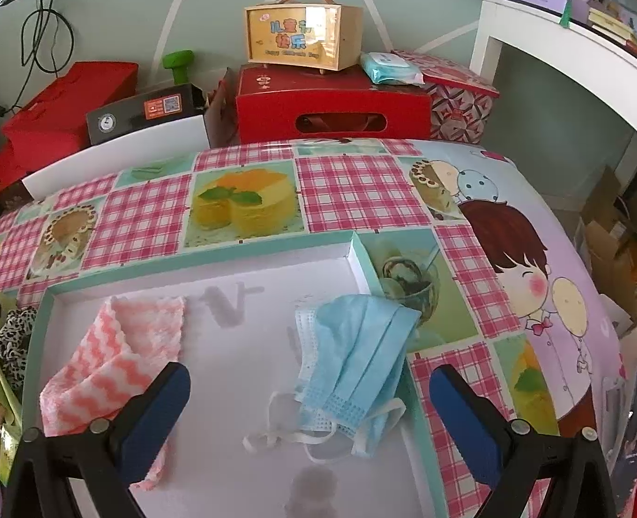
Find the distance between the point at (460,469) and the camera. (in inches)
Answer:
5 inches
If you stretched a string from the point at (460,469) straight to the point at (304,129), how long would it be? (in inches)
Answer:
18 inches
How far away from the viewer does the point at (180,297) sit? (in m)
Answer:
0.21 metres
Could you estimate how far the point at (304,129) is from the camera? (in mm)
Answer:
426 millimetres
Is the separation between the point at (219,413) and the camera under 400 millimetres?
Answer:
yes
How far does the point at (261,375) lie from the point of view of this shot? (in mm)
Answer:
178 millimetres
